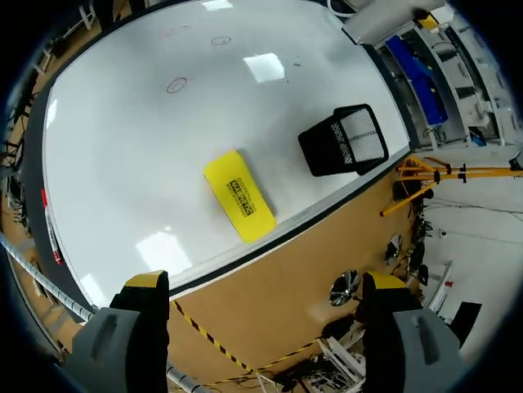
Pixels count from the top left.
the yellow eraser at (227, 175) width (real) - 1.9 inches.
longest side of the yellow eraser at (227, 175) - 4.3 inches.
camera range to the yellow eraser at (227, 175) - 7.8 inches.
